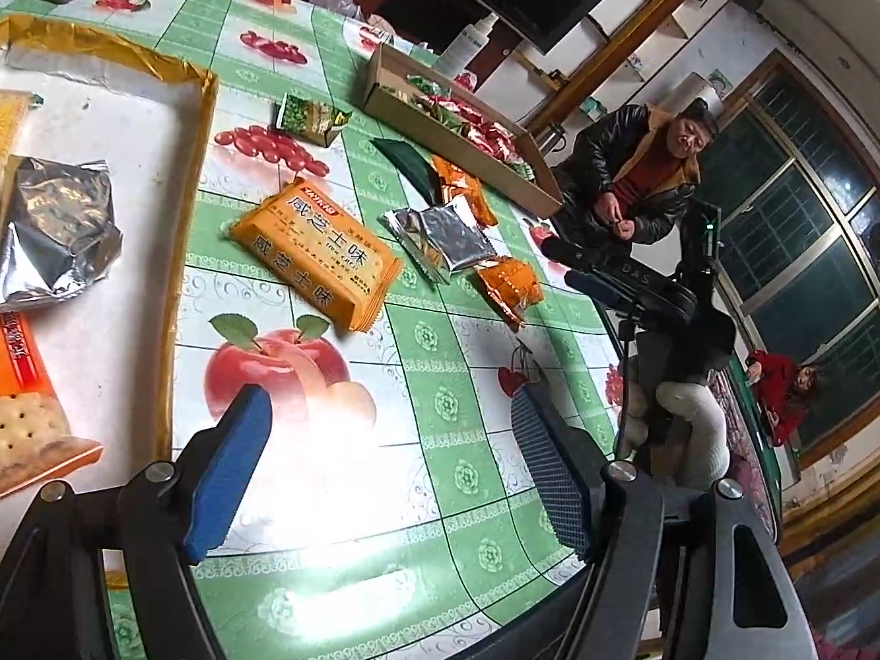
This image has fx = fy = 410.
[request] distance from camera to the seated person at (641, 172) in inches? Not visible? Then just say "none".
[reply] 57.4
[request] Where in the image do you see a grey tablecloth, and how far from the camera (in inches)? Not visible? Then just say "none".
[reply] none
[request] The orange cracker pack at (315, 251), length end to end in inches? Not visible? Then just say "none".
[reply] 3.7
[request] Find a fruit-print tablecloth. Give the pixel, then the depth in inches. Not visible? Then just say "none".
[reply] (444, 403), 9.7 inches
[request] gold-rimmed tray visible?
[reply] yes
